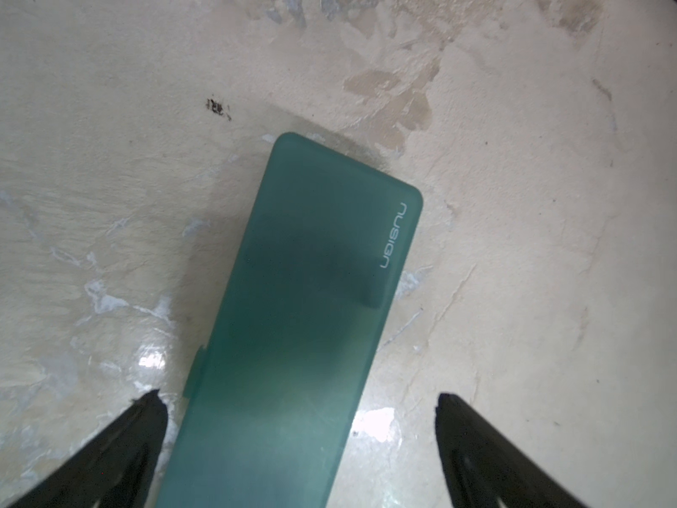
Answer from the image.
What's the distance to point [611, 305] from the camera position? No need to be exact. 8 in.
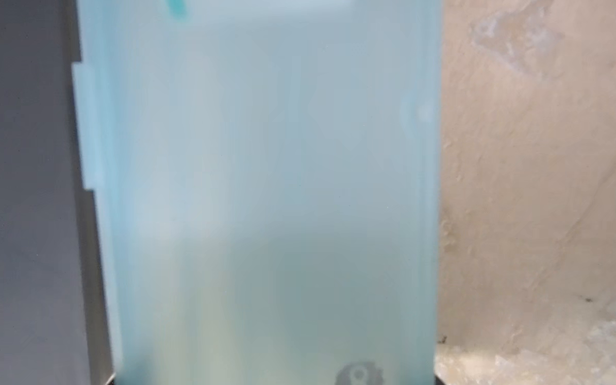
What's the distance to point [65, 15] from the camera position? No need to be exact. 4 in.
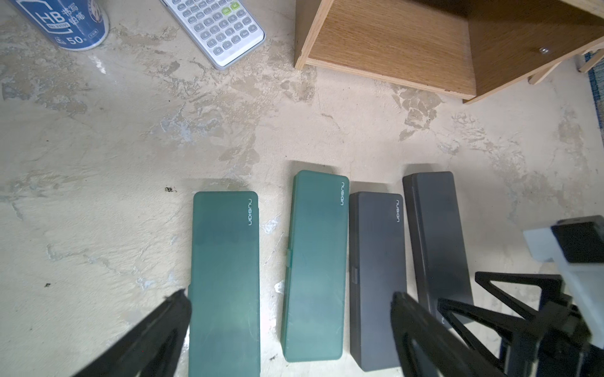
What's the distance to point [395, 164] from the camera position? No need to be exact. 12 in.
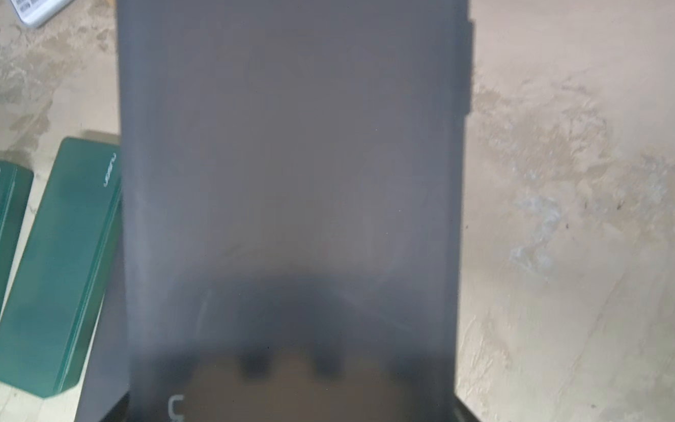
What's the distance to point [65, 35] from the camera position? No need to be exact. 13 in.
